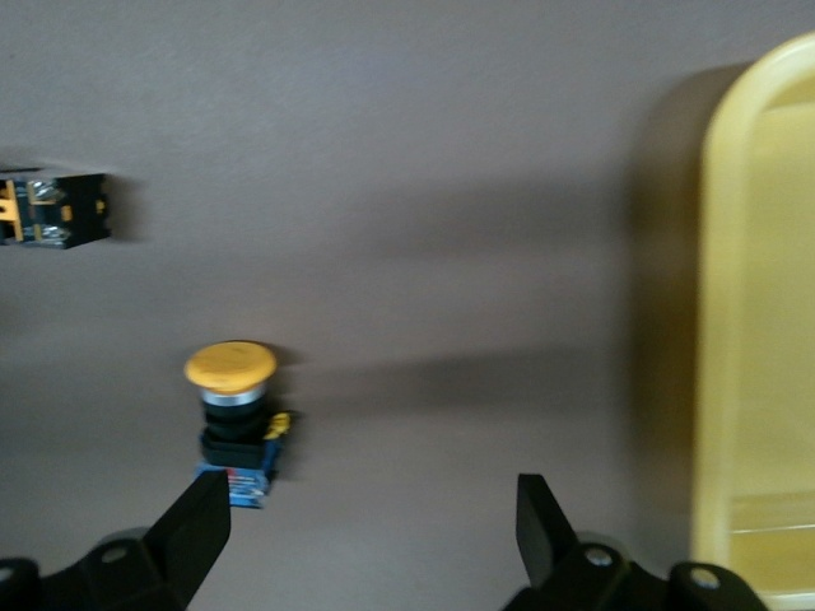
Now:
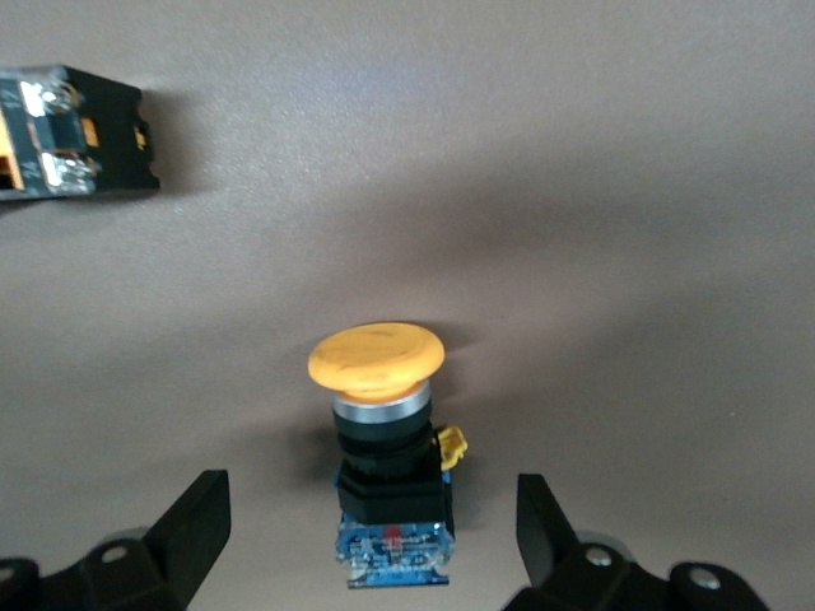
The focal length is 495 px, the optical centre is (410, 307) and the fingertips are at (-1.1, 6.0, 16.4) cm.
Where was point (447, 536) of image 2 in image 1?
[264, 480]
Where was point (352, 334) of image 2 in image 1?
[221, 347]
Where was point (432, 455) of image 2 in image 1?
[259, 429]
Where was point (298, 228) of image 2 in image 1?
[200, 270]
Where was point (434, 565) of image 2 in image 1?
[255, 496]
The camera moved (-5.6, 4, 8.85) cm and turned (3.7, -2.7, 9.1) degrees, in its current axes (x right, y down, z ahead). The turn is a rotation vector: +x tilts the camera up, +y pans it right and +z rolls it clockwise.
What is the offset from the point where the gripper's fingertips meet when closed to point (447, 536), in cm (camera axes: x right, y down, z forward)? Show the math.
Match in image 1: (264, 480)
Lens distortion: small
Without the rotation = (264, 480) rotated by (-3.7, 2.7, -9.1) degrees = (317, 534)
Parallax in x = 317 - 447 = -130 px
Pixels from centre = 317 - 410 = -93 px
Depth = (focal length × move right - pixels from centre × move ahead) / parallax = (495 × (-5.6) - (-93) × 8.85) / (-130) = (-2772 - (-823.05)) / (-130) = -1948.95 / (-130) = 15.0 cm
Right of the camera = (x - centre x) × depth / focal length = (447 - 410) × 15.0 / 495 = 1.1 cm
Down from the camera = (y - centre y) × depth / focal length = (536 - 307) × 15.0 / 495 = 6.9 cm
Offset = (right, down, depth) - fingertips = (1.1, 6.9, 15.0) - (-1.1, 6.0, 16.4) = (2.2, 0.9, -1.4) cm
If I closed now, would that point be between the fingertips? maybe
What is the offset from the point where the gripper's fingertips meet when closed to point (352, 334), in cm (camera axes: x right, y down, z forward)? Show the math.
Match in image 1: (221, 347)
Lens distortion: small
Without the rotation = (221, 347) rotated by (-3.7, 2.7, -9.1) degrees = (257, 406)
Parallax in x = 257 - 352 = -95 px
Pixels from centre = 257 - 410 = -153 px
Depth = (focal length × move right - pixels from centre × move ahead) / parallax = (495 × (-5.6) - (-153) × 8.85) / (-95) = (-2772 - (-1354.05)) / (-95) = -1417.95 / (-95) = 14.9 cm
Right of the camera = (x - centre x) × depth / focal length = (352 - 410) × 14.9 / 495 = -1.7 cm
Down from the camera = (y - centre y) × depth / focal length = (334 - 307) × 14.9 / 495 = 0.8 cm
Offset = (right, down, depth) - fingertips = (-1.7, 0.8, 14.9) - (-1.1, 6.0, 16.4) = (-0.6, -5.2, -1.5) cm
If I closed now, would that point be between the fingertips? no
